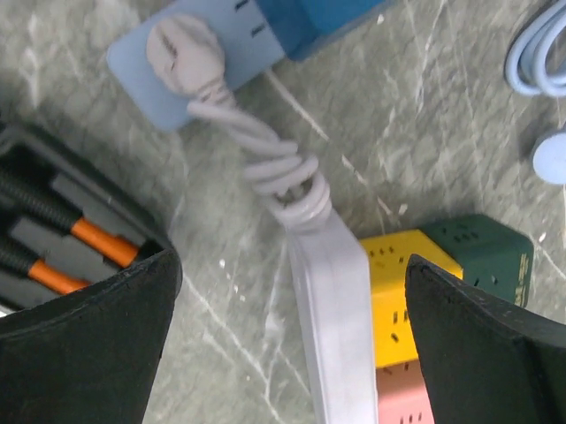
(1) If someone wants the gripper to touch the white plug at (184,53), which way, left or right, should they move it in the camera's view?
Options: left | right
Solution: left
(2) Which way should the white plug at (184,53) slide to reach the nearer side edge of the photo, right or left?
Options: right | left
Solution: left
